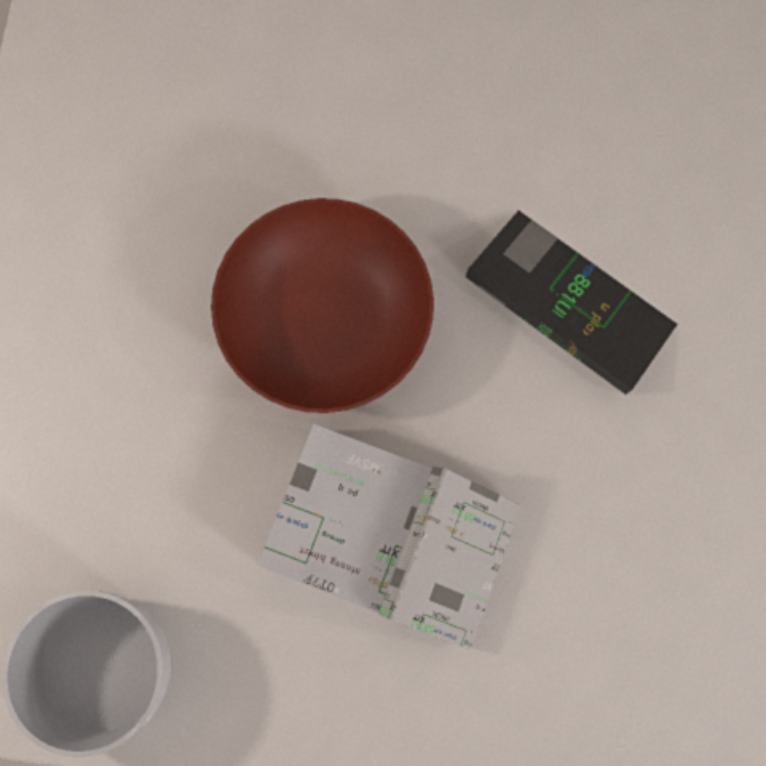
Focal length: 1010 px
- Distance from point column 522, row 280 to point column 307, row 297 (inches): 6.4
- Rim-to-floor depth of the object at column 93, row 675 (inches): 2.2
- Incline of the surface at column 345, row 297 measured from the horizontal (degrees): 0
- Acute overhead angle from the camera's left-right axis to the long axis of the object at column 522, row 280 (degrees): 38
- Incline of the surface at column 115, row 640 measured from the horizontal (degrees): 0
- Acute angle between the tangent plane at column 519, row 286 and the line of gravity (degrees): 73
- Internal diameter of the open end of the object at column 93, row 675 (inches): 3.9
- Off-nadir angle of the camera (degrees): 12
